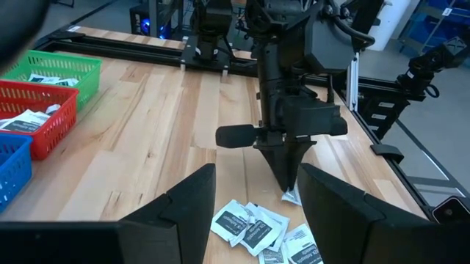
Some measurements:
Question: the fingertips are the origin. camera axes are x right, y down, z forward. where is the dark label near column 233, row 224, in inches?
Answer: (-0.5, 3.6, 7.1)

